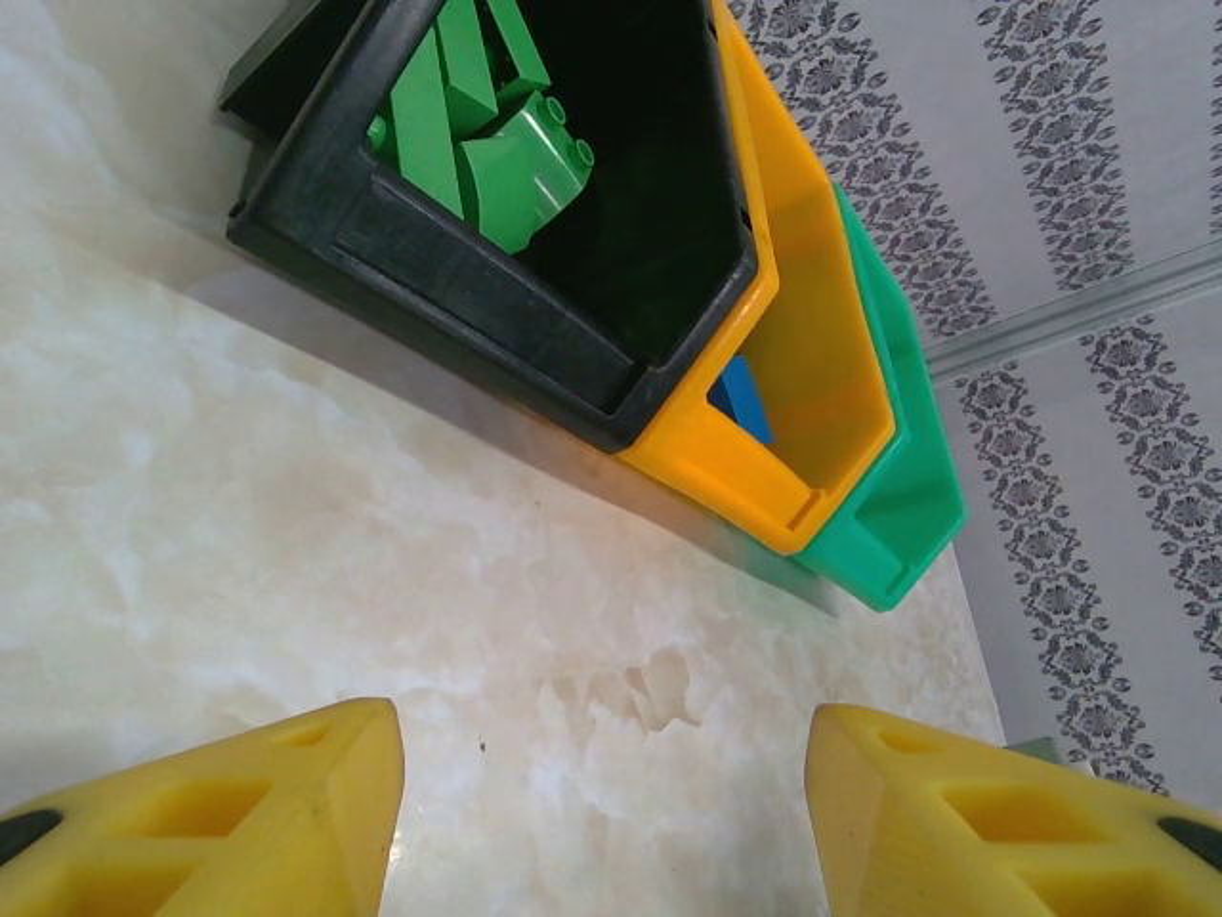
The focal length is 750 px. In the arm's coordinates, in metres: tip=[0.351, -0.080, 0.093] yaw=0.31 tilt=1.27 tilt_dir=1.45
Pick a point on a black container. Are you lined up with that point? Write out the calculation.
Black container: at (587, 325)
Spot straight below the gripper: (241, 802)
Gap right in the image ~ 0.032 m
Gap up in the image ~ 0.115 m
Image right, in the arm's axes = (cos(yaw), sin(yaw)) = (cos(0.31), sin(0.31)) = (0.952, 0.305)
Image up, in the arm's axes = (-sin(yaw), cos(yaw)) = (-0.305, 0.952)
Move = gap right * image right + gap up * image up = 0.032 * (0.952, 0.305) + 0.115 * (-0.305, 0.952) = (-0.005, 0.119) m
Goal = tip + move = (0.351, -0.080) + (-0.005, 0.119) = (0.346, 0.039) m
Distance to move = sqrt((-0.005)**2 + 0.119**2) = 0.119 m
Lined up (within 0.02 m)? 0.119 >= 0.02, so no
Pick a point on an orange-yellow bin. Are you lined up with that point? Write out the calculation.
Orange-yellow bin: at (799, 329)
Spot straight below the gripper: (241, 802)
Gap right in the image ~ 0.168 m
Gap up in the image ~ 0.213 m
Image right, in the arm's axes = (cos(yaw), sin(yaw)) = (cos(0.31), sin(0.31)) = (0.952, 0.305)
Image up, in the arm's axes = (-sin(yaw), cos(yaw)) = (-0.305, 0.952)
Move = gap right * image right + gap up * image up = 0.168 * (0.952, 0.305) + 0.213 * (-0.305, 0.952) = (0.095, 0.254) m
Goal = tip + move = (0.351, -0.080) + (0.095, 0.254) = (0.446, 0.174) m
Distance to move = sqrt(0.095**2 + 0.254**2) = 0.271 m
Lined up (within 0.02 m)? 0.271 >= 0.02, so no
